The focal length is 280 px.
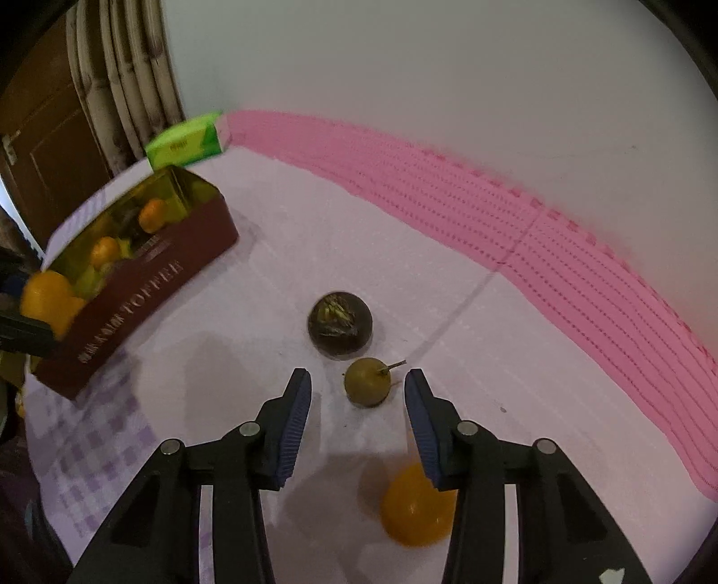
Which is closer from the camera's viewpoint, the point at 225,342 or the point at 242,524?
the point at 242,524

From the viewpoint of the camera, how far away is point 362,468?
0.12m

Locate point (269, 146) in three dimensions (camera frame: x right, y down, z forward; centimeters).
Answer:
(-13.0, -23.7, 34.7)

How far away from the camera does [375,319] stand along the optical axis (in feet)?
0.56

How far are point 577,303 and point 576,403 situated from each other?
0.09 metres

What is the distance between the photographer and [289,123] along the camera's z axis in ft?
1.33

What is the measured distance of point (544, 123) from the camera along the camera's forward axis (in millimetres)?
185

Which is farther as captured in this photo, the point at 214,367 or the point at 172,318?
the point at 172,318

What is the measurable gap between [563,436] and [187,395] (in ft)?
0.75

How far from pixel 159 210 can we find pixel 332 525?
31.0cm

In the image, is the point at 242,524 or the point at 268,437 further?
the point at 268,437

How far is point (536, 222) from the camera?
0.23 metres

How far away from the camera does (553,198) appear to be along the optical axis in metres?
0.23

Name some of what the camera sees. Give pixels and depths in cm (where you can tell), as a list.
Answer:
- dark round fruit (340,329): 14.5 cm
- stem (388,368)

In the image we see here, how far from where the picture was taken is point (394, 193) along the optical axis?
251mm

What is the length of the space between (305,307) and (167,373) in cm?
10.6

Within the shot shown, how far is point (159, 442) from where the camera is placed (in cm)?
12.1

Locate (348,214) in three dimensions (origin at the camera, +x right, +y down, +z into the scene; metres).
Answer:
(-0.007, -0.080, 0.233)
